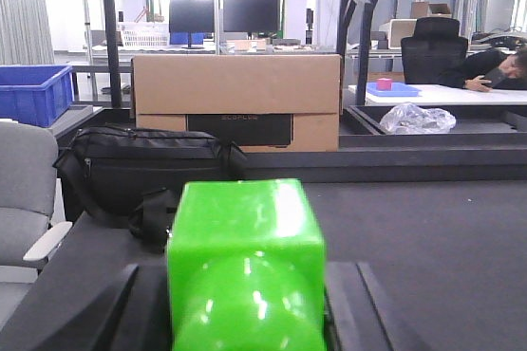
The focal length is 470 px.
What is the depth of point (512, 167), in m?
1.051
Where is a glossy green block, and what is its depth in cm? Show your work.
Pixel: (246, 249)
Edges: (171, 297), (323, 293)
Apparent size = √((323 − 171)² + (297 − 293)²) = 152 px
Physical size ≈ 2.8 cm
Distance = focal length × physical size ÷ apparent size = 470 × 2.8 ÷ 152 = 8.7 cm
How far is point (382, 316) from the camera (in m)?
0.084
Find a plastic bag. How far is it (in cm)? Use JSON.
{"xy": [404, 120], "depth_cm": 174.4}
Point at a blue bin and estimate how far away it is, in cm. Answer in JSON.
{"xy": [27, 94], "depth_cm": 147.9}
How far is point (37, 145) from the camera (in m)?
1.219
